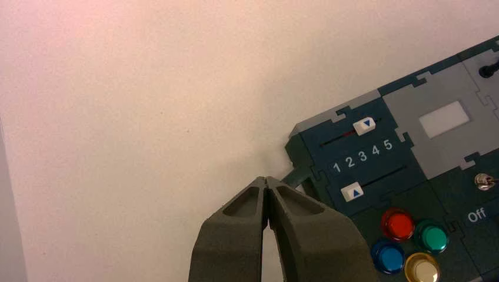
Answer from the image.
the teal button seen at (433, 236) grip opening (cm): 2.4
the red button seen at (397, 222) camera distance (cm): 24.9
3D dist the teal button seen at (433, 236) to the red button seen at (397, 222) (cm): 3.5
the red button seen at (397, 222) width (real) (cm): 3.0
